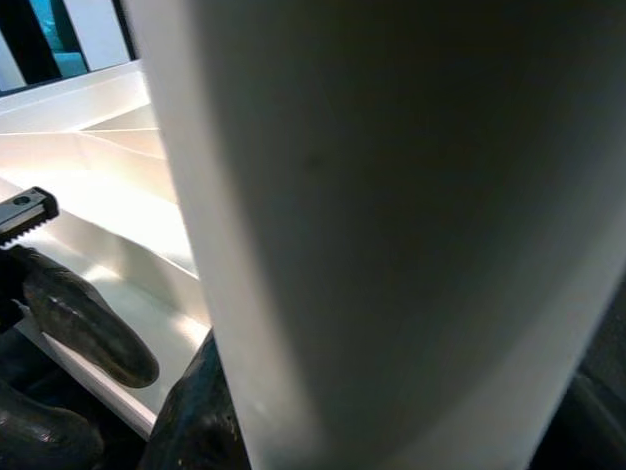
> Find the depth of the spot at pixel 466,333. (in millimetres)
52
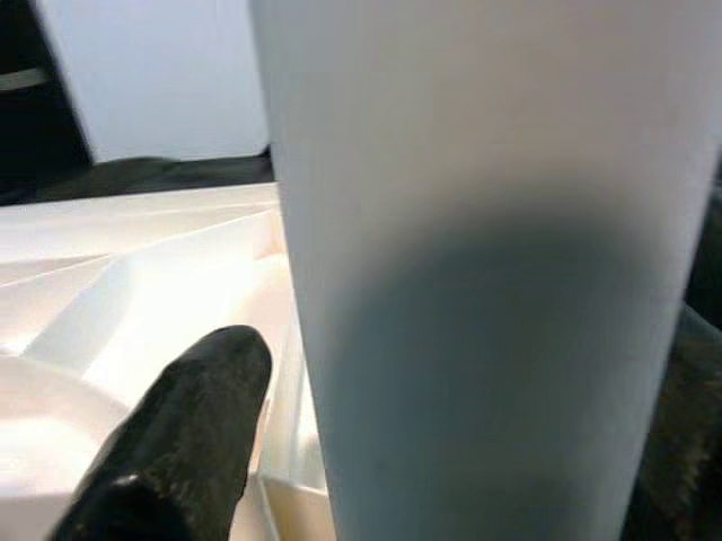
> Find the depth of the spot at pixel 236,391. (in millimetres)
78
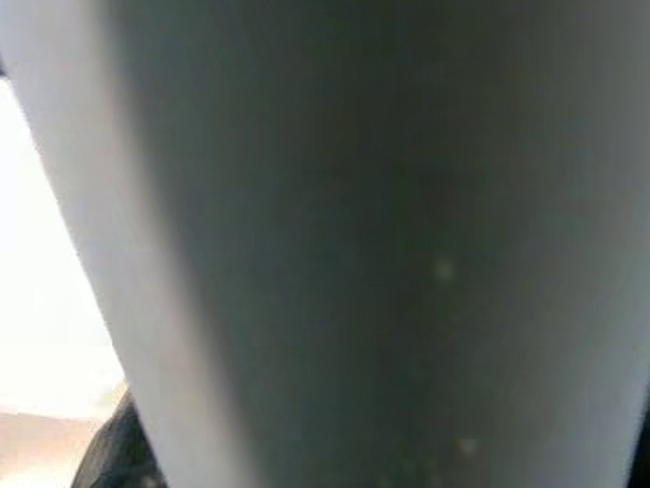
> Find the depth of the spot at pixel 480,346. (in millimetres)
51
